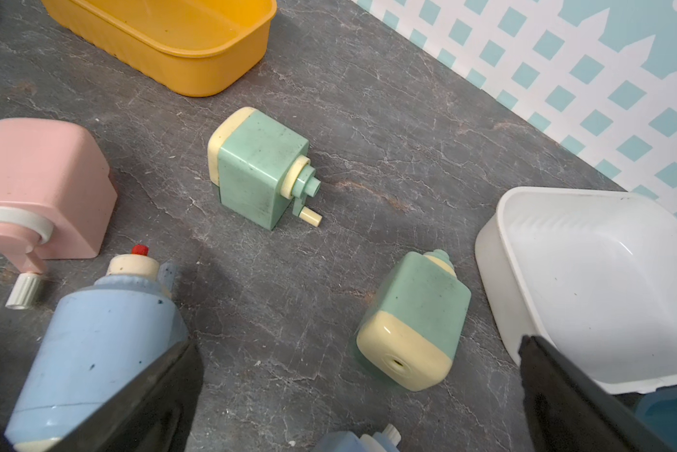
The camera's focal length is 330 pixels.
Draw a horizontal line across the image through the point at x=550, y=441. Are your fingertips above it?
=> yes
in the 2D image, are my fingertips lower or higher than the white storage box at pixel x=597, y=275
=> lower
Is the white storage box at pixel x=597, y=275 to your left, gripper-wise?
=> no
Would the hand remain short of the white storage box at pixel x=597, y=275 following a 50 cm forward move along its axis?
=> no
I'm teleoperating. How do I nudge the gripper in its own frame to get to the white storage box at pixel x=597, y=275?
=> 27.2 cm right; 16.7 cm down; 22.5 cm forward
